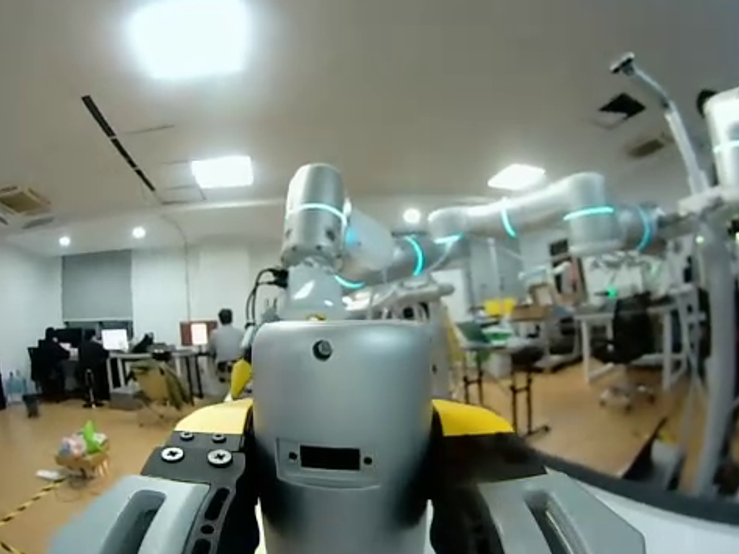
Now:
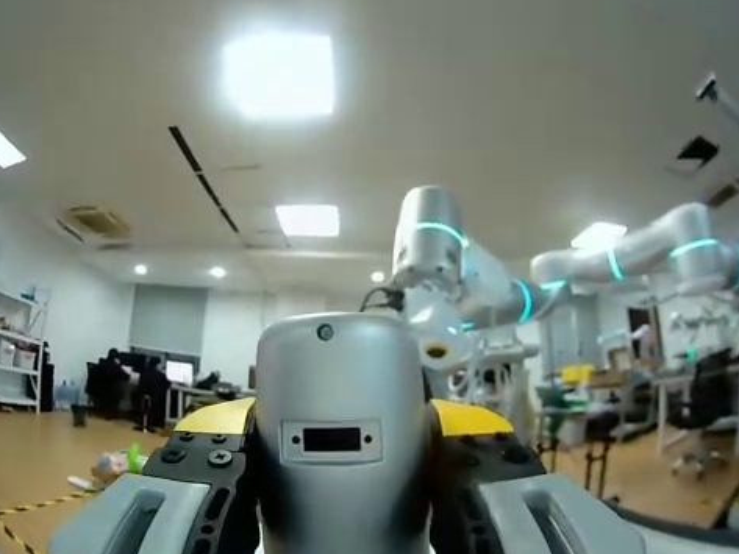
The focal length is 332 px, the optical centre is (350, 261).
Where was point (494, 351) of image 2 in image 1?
[409, 292]
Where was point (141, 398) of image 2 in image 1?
[84, 373]
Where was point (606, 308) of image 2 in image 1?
[527, 243]
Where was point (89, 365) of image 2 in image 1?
[30, 351]
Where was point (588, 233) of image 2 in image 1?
[502, 174]
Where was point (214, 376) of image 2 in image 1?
[148, 338]
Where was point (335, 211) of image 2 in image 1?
[248, 161]
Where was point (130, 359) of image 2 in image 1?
[67, 335]
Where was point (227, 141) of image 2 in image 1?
[139, 104]
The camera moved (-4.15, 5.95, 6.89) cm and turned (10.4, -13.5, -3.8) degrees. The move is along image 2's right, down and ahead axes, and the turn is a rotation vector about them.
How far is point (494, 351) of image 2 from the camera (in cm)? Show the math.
Match in image 1: (409, 292)
Lens distortion: too large to triangulate
Depth ≈ 181.6 cm
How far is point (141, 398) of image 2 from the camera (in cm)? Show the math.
Match in image 1: (84, 373)
Lens distortion: too large to triangulate
Depth ≈ 386.1 cm
